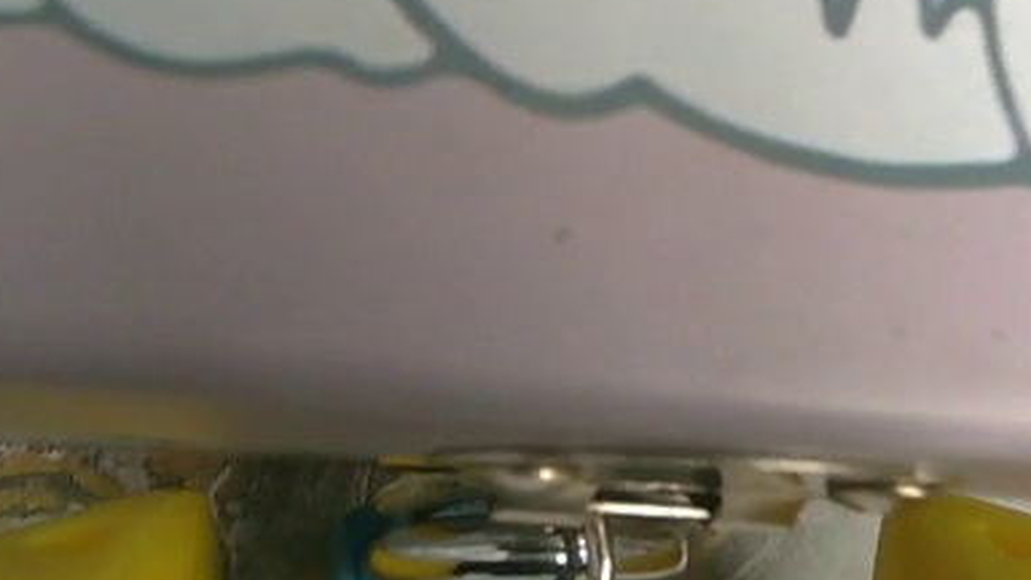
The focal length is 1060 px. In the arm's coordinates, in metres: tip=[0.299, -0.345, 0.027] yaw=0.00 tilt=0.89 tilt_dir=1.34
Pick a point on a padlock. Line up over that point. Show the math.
Padlock: at (506, 570)
Spot straight below the gripper: (534, 543)
Offset right in the image ~ -0.001 m
Offset up in the image ~ -0.002 m
Image right, in the arm's axes = (cos(yaw), sin(yaw)) = (cos(0.00), sin(0.00)) = (1.000, 0.000)
Image up, in the arm's axes = (-sin(yaw), cos(yaw)) = (0.000, 1.000)
Move = offset right * image right + offset up * image up = -0.001 * (1.000, 0.000) + (-0.002) * (0.000, 1.000) = (-0.001, -0.002) m
New position = tip + move = (0.299, -0.345) + (-0.001, -0.002) = (0.298, -0.347) m
Distance to move = sqrt((-0.001)**2 + (-0.002)**2) = 0.002 m
Already lined up (within 0.02 m)? 0.002 < 0.02, so yes
